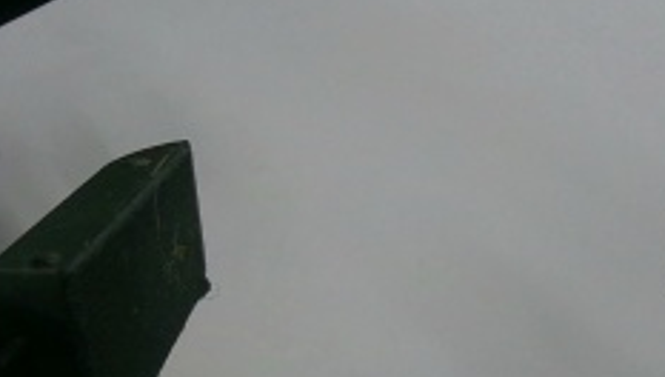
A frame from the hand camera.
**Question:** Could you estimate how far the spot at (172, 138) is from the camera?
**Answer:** The camera is 36.3 centimetres from the spot at (172, 138).

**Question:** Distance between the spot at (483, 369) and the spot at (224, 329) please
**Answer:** I get 10.9 centimetres.

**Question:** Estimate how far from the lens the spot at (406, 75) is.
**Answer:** The spot at (406, 75) sits about 35.1 centimetres away.

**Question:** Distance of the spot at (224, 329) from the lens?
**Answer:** It's about 26.6 centimetres away.

